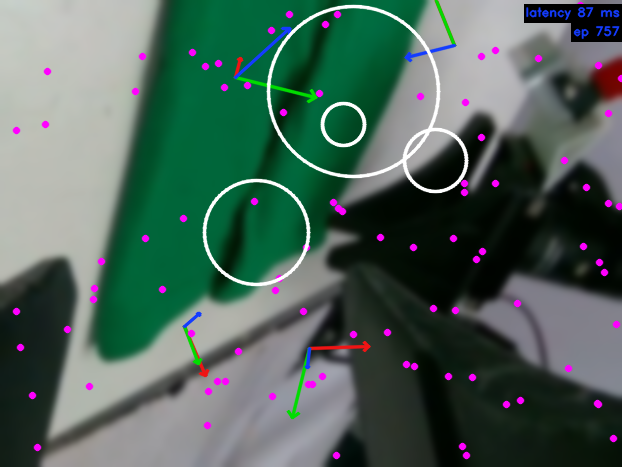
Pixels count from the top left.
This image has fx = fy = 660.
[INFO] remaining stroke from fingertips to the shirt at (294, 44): 16.2 centimetres.
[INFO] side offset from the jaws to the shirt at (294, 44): 3.3 centimetres to the right.
